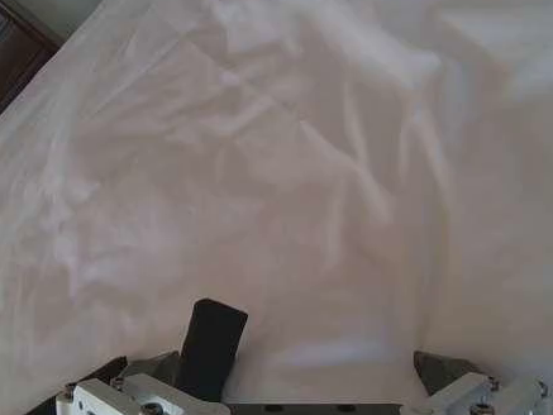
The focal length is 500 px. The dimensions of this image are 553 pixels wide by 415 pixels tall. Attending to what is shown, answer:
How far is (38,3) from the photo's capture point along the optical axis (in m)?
2.864

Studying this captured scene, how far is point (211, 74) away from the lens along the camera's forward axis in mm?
510

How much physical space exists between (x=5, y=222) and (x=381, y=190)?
609 millimetres

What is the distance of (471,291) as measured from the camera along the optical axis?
0.210 metres

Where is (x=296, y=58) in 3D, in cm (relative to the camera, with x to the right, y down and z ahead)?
(1.6, -12.1, 41.5)

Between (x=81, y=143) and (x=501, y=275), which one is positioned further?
(x=81, y=143)

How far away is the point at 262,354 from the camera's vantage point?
0.886ft

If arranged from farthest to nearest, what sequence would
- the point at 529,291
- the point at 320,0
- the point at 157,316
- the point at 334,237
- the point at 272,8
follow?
the point at 272,8
the point at 320,0
the point at 157,316
the point at 334,237
the point at 529,291

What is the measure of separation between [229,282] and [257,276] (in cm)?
2.5

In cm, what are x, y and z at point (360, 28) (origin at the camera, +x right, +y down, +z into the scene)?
(5.9, -12.7, 36.4)

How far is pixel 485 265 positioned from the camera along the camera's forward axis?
21.3 centimetres

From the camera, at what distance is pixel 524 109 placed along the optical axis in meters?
0.242

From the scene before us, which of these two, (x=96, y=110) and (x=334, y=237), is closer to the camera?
(x=334, y=237)

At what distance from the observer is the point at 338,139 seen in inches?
12.80

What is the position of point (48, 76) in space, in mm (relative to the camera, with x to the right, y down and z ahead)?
(-506, -289, 1115)

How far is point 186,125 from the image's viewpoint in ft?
1.589

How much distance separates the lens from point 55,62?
1.186m

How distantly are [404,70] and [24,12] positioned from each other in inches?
114.32

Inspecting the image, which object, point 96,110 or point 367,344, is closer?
point 367,344

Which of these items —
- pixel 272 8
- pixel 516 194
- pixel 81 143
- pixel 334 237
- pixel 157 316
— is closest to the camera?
pixel 516 194

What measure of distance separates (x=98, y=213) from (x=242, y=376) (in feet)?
0.950

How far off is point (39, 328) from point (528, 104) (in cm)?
42.9

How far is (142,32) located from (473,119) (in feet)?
1.796
